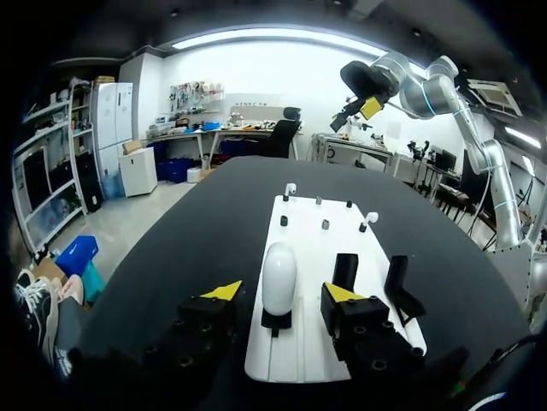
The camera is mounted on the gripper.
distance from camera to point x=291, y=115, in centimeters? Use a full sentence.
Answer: From where the picture was taken, point x=291, y=115 is about 181.1 centimeters away.
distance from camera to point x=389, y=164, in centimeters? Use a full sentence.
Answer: From where the picture was taken, point x=389, y=164 is about 217.4 centimeters away.
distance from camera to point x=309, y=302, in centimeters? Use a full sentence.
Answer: From where the picture was taken, point x=309, y=302 is about 15.0 centimeters away.
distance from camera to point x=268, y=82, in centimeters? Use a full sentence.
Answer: From where the picture was taken, point x=268, y=82 is about 236.7 centimeters away.
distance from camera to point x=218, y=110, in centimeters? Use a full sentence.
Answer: From where the picture was taken, point x=218, y=110 is about 257.9 centimeters away.
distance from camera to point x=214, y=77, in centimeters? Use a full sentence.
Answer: From where the picture was taken, point x=214, y=77 is about 227.6 centimeters away.
